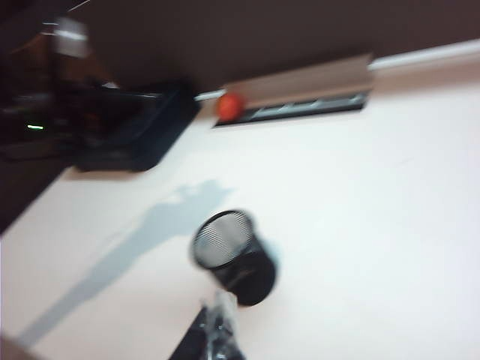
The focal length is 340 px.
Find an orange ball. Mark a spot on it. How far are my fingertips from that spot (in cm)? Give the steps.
Where the fingertips would meet: at (212, 311), depth ≈ 9.6 cm
Orange ball: at (230, 104), depth ≈ 81.7 cm
Forward = object depth − fingertip depth = 81.7 − 9.6 = 72.1 cm
Right of the fingertips ≈ -2.4 cm
Down from the fingertips ≈ -21.5 cm
Straight-line distance = √(forward² + right² + down²) = √(72.1² + (-2.4)² + (-21.5)²) = 75.3 cm
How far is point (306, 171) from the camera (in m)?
0.597
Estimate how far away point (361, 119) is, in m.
0.630
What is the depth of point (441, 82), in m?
0.603
